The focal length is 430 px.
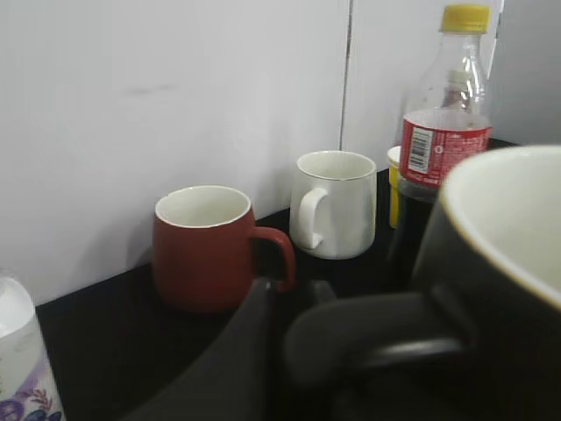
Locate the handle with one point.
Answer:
(368, 342)

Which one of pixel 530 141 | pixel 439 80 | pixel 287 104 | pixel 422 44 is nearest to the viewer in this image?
pixel 439 80

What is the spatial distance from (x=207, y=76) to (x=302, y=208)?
0.493 feet

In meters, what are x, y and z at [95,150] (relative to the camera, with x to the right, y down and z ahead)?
(-0.149, -0.037, 0.348)

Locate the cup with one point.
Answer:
(507,237)

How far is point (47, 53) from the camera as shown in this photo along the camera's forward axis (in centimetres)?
30.5

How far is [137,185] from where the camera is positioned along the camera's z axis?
383mm

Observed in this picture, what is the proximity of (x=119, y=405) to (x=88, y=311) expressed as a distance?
0.103 metres

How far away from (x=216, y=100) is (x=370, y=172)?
0.537 ft

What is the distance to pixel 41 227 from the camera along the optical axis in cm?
33.7

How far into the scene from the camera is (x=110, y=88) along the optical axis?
0.342 m

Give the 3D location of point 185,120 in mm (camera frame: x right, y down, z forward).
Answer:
(-88, -69, 398)

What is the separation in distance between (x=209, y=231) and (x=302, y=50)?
0.830 ft

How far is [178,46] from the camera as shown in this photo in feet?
1.219

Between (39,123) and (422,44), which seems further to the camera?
(422,44)

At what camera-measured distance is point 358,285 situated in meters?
0.391

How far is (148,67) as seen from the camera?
358 mm

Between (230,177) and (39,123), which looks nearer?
(39,123)

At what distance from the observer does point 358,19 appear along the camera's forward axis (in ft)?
1.720
